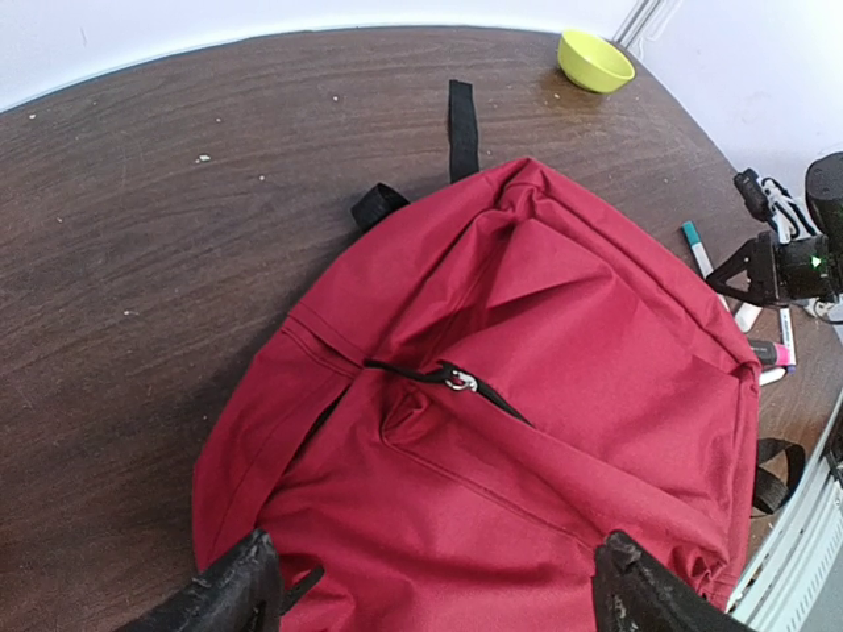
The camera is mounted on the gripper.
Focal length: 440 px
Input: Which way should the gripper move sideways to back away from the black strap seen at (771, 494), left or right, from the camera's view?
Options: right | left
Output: left
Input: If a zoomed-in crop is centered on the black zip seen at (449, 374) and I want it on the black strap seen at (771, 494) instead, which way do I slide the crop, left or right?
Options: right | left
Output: right
